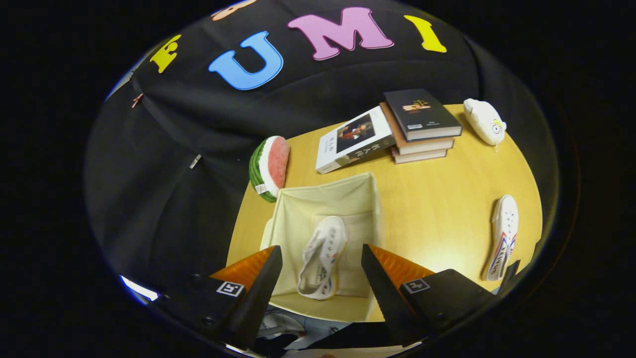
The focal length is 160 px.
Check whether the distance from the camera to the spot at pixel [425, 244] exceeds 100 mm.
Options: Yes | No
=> Yes
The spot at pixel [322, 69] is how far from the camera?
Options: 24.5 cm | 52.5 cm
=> 52.5 cm
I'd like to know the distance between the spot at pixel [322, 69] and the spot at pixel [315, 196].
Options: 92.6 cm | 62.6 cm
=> 62.6 cm
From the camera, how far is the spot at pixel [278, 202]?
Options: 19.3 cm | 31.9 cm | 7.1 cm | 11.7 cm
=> 31.9 cm
